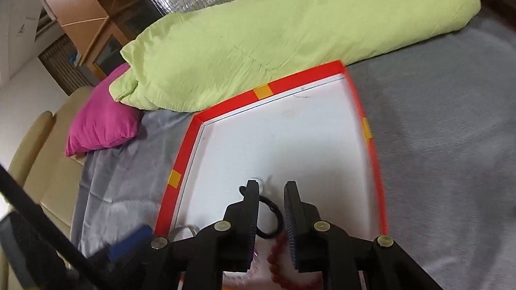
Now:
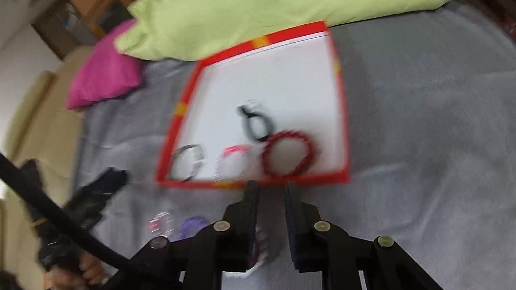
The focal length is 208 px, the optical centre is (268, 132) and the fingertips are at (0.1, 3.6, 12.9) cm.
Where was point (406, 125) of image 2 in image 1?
[455, 199]
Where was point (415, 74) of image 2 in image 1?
[459, 122]
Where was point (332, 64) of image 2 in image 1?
[356, 119]
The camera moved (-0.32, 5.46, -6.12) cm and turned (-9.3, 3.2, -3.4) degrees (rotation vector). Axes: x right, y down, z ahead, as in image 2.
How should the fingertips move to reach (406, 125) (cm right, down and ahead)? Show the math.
Same point in image 1: (455, 199)
Lens distortion: too large to triangulate
Depth by eye: about 19.5 cm
Right of the camera: about 15.4 cm
Down from the camera: about -0.8 cm
From the fingertips = (right, down, depth) - fingertips = (15.4, -0.8, 19.5) - (0.1, 3.6, 12.9) = (15.3, -4.4, 6.6) cm
Would closing now pinch that exact spot? no
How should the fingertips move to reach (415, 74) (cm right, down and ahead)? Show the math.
Same point in image 1: (459, 122)
Lens distortion: too large to triangulate
Depth by eye: about 22.1 cm
Right of the camera: about 19.7 cm
Down from the camera: about -7.8 cm
From the fingertips = (right, down, depth) - fingertips = (19.7, -7.8, 22.1) - (0.1, 3.6, 12.9) = (19.6, -11.4, 9.2) cm
Would closing now pinch that exact spot? no
